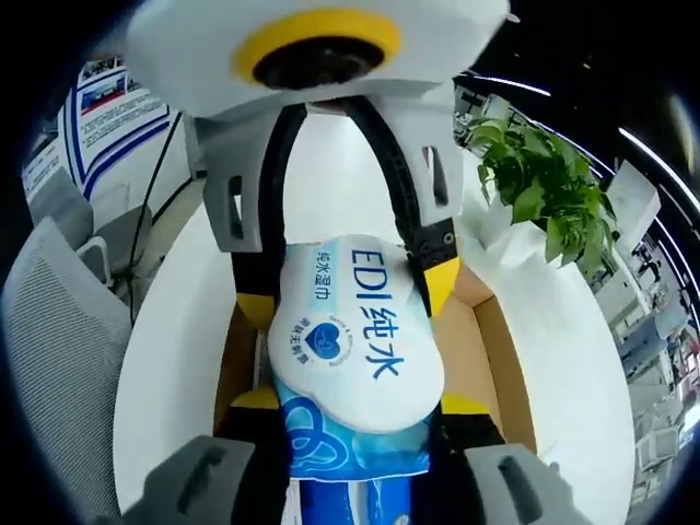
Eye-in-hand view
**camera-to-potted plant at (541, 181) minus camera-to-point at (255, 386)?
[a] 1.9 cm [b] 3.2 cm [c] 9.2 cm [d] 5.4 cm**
c

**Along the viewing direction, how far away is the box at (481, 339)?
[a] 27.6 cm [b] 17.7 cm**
a

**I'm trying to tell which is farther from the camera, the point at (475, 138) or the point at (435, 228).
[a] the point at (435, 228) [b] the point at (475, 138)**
b

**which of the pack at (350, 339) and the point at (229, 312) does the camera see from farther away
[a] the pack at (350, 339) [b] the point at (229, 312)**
b

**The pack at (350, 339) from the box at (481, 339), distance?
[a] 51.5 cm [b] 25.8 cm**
b

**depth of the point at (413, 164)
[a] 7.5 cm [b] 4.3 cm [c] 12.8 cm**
a

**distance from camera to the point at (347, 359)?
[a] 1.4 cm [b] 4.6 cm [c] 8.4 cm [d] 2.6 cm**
c

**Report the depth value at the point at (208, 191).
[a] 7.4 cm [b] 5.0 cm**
a

